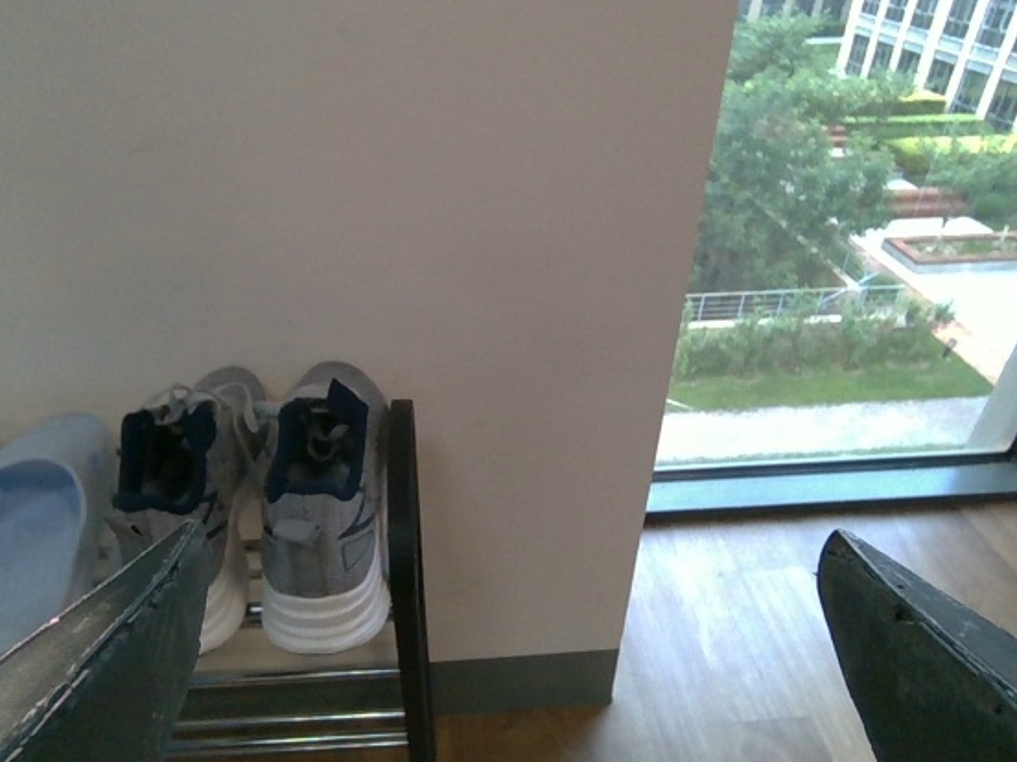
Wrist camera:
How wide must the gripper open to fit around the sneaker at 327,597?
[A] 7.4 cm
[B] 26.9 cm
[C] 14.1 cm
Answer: A
